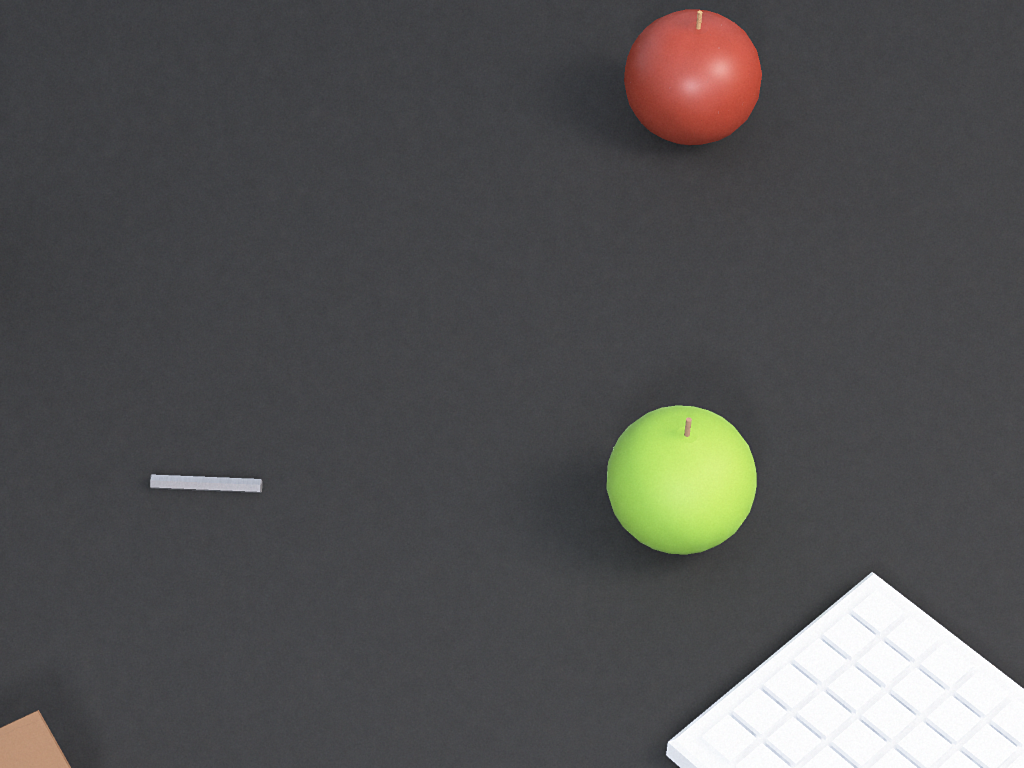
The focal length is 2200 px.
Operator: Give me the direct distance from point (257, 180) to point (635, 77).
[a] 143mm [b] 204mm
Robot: b
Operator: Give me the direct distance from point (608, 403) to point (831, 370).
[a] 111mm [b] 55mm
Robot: a
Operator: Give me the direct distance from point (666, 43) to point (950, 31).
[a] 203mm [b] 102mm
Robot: a
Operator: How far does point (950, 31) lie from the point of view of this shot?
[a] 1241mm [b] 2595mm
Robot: a
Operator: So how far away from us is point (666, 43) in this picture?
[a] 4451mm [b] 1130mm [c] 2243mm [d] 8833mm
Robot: b
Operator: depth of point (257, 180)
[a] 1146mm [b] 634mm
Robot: a
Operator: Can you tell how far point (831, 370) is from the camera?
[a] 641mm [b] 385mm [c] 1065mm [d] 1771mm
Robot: c
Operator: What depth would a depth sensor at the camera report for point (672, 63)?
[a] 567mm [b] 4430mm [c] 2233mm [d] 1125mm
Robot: d
